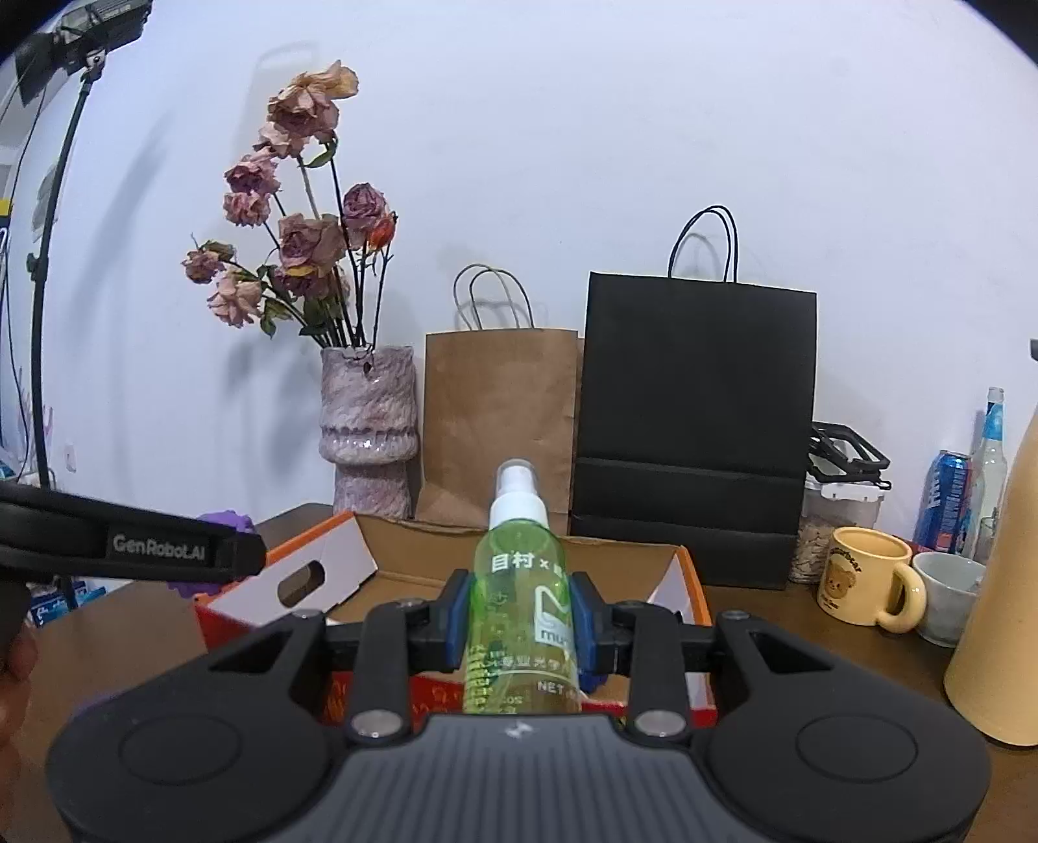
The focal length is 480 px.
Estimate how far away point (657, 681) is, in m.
0.068
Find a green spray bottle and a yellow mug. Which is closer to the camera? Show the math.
Green spray bottle: pixel (520, 657), depth: about 10.4 cm
Yellow mug: pixel (867, 574), depth: about 37.0 cm
Comparison: 10.4 < 37.0
Answer: green spray bottle
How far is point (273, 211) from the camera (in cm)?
66.6
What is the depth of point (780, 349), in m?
0.434
